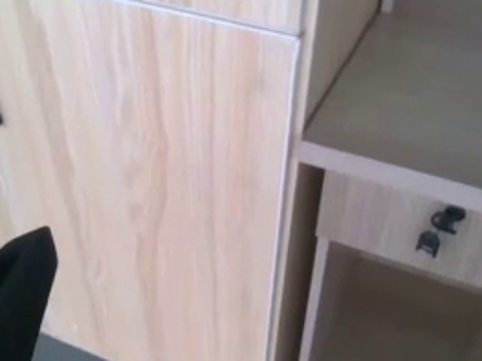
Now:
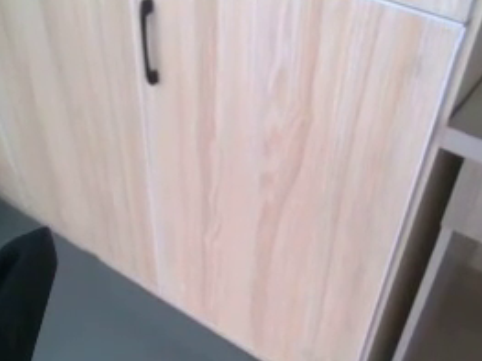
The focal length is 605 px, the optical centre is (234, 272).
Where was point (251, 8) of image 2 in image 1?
[82, 38]
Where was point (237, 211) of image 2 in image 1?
[113, 245]
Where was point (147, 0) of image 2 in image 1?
out of view
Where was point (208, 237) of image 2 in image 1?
[89, 274]
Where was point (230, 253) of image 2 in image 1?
[115, 288]
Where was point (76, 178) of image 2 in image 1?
out of view
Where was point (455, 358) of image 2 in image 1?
[360, 353]
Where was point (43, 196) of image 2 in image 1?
out of view
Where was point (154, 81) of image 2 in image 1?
out of view
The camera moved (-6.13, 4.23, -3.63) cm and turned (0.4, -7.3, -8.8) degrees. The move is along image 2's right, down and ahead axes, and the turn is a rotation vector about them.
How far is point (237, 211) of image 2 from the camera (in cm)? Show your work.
Same point in image 1: (113, 245)
Lens distortion: small
Without the rotation = (113, 245) rotated by (-0.4, 7.3, 8.8) degrees = (196, 238)
Parallax in x = 196 - 237 = -41 px
Pixels from centre = 196 - 234 = -38 px
Depth = (focal length * move right - pixels from centre * move ahead) / parallax = (605 * (-6.13) - (-38) * (-3.63)) / (-41) = (-3708.65 - 137.94) / (-41) = -3846.59 / (-41) = 93.8 cm
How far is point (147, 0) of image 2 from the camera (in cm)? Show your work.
Same point in image 1: out of view, so can't triangulate
Depth by eye ~ 76.4 cm
